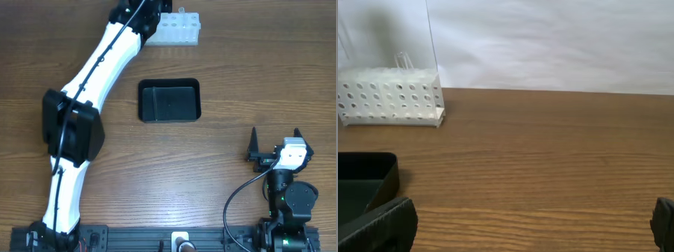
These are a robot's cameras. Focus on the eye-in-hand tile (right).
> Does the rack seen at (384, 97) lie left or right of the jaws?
Left.
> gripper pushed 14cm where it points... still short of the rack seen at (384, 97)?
yes
